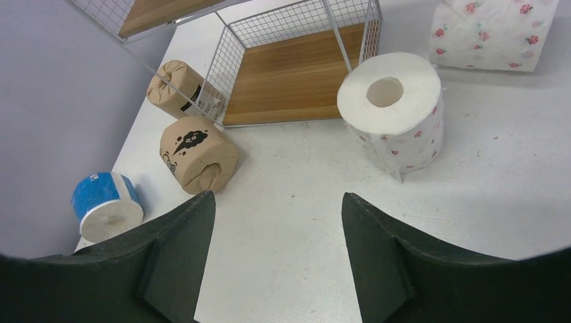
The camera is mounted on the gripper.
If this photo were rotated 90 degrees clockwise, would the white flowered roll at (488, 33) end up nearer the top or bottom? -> Bottom
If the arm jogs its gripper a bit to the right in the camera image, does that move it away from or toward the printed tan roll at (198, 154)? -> Away from
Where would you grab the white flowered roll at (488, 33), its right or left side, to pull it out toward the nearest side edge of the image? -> Right
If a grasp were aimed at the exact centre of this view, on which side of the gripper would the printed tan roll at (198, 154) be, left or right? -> Left
